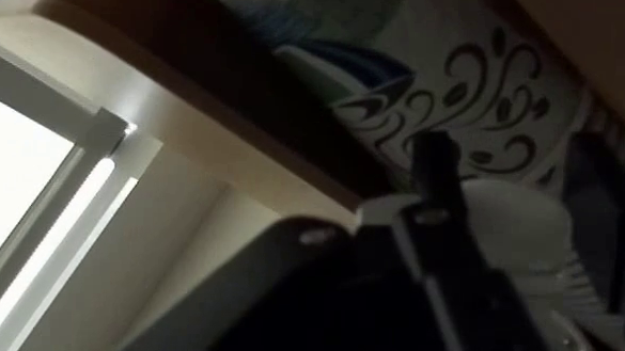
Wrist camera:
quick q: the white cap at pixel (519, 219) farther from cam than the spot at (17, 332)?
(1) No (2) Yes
1
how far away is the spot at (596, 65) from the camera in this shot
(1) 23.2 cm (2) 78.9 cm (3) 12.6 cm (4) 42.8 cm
1
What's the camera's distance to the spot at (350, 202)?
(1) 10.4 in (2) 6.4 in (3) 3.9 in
1
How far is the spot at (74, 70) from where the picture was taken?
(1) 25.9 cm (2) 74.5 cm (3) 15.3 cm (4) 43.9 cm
1
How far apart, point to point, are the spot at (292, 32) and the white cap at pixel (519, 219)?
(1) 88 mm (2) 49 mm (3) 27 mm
1
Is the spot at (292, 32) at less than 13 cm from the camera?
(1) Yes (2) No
2
